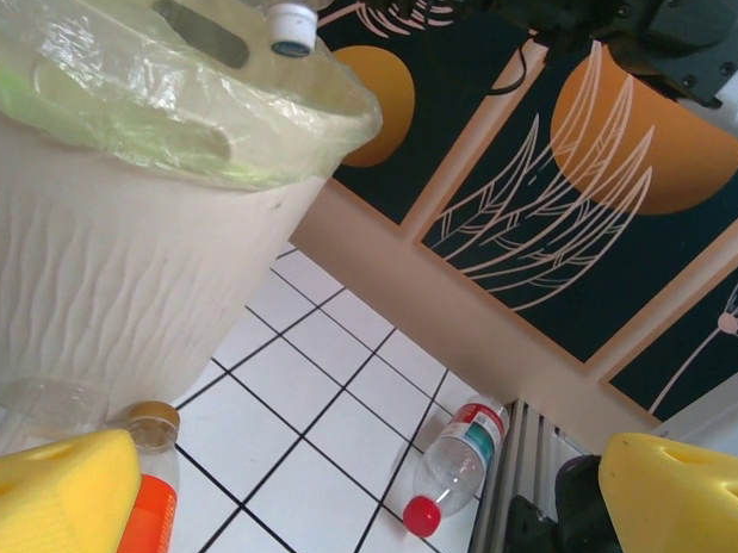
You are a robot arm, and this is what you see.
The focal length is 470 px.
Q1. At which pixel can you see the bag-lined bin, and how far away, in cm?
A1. <103, 269>, 27 cm

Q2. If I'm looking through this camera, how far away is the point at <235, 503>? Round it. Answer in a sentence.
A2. The camera sees the point at <235, 503> at a depth of 38 cm.

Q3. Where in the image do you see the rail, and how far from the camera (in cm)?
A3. <503, 480>, 57 cm

